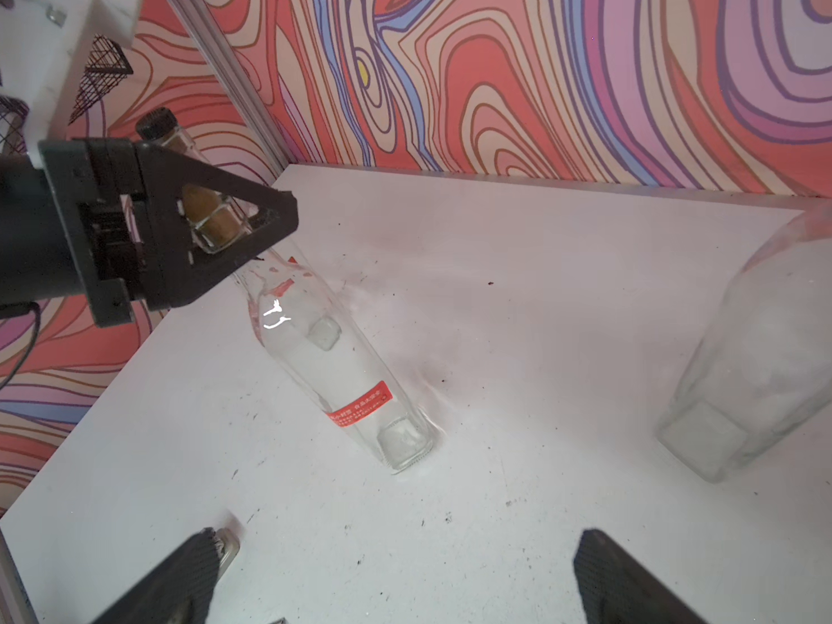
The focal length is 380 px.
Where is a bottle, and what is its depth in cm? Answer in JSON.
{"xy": [831, 293], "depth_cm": 14.1}
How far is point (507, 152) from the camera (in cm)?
52.7
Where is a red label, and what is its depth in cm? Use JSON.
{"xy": [347, 416], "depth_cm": 29.5}
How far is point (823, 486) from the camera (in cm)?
26.1
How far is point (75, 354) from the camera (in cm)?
59.4
